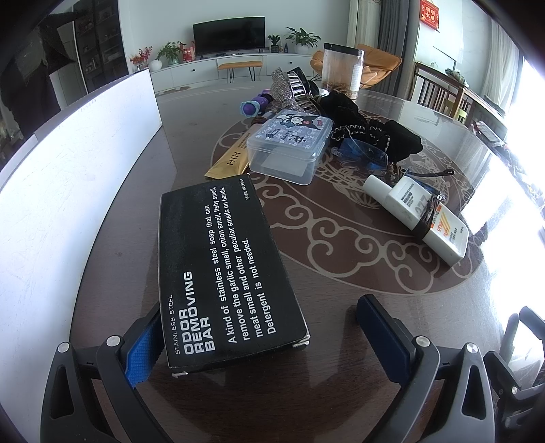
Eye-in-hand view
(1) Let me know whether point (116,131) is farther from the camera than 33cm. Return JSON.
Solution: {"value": false}
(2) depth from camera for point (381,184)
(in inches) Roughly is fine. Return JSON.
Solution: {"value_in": 6}
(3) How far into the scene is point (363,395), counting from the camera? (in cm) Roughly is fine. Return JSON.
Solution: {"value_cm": 8}
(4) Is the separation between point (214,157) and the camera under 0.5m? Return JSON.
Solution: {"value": true}
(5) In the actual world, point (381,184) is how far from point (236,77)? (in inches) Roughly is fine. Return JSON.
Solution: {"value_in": 116}
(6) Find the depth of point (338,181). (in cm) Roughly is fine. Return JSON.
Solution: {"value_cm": 18}
